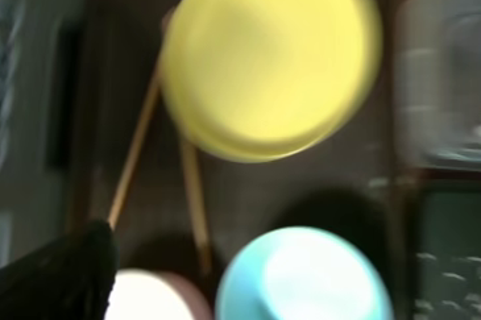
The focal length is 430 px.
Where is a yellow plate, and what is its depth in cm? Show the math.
Pixel: (270, 53)
Edge pixels: (167, 102), (371, 0)
Size in the image = sqrt((371 - 167)^2 + (102 - 0)^2) = 228 px
Physical size: about 19.9 cm
Depth = focal length * physical size / size in the image = 430 * 19.9 / 228 = 37.5 cm
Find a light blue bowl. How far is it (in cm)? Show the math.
Pixel: (299, 267)
Edge pixels: (220, 284), (382, 284)
Size in the image = 382 - 220 = 162 px
Physical size: about 11.6 cm
Depth = focal length * physical size / size in the image = 430 * 11.6 / 162 = 30.8 cm
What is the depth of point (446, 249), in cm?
31.4
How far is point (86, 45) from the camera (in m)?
0.435
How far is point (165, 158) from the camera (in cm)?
38.9
